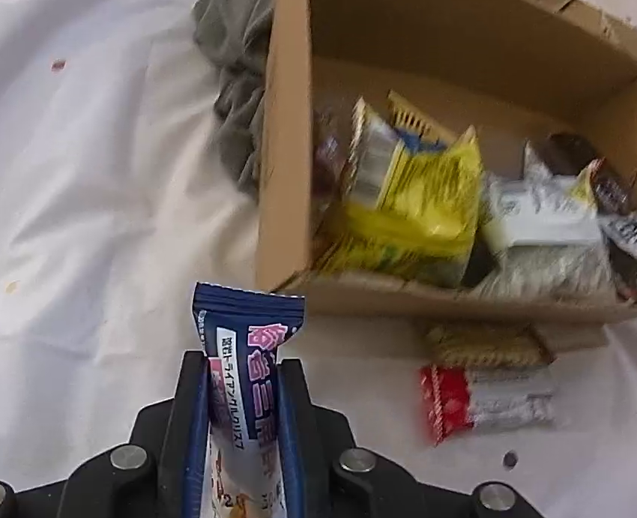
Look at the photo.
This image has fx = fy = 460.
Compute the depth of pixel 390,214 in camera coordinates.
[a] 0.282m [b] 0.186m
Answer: [b]
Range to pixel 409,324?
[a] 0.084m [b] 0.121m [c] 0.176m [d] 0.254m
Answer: [d]
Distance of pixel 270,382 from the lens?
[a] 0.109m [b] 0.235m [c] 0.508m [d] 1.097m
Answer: [a]
